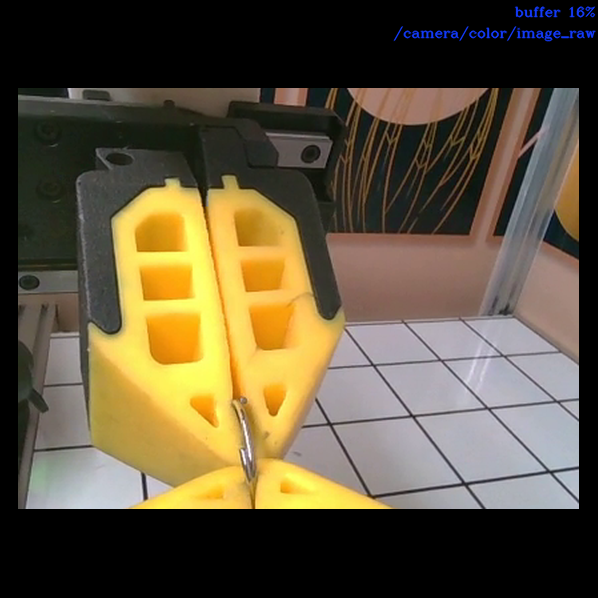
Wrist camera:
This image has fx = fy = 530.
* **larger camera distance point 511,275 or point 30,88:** Point 511,275
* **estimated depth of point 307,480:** 3 inches
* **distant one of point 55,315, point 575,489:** Point 55,315
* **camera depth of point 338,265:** 32 inches
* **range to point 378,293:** 34 inches
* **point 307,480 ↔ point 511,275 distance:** 36 inches
